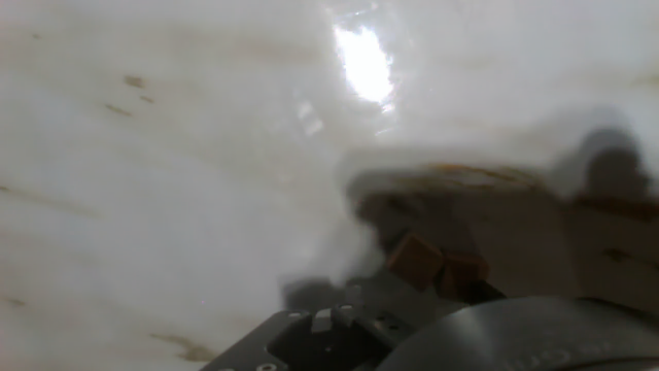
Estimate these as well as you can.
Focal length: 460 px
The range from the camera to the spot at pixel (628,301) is 22.8 centimeters.
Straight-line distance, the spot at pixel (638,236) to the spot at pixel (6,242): 32.1 centimeters.
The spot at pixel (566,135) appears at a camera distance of 22.0 centimeters.
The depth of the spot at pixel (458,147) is 22.5 centimeters.
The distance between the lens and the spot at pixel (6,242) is 24.8 centimeters.
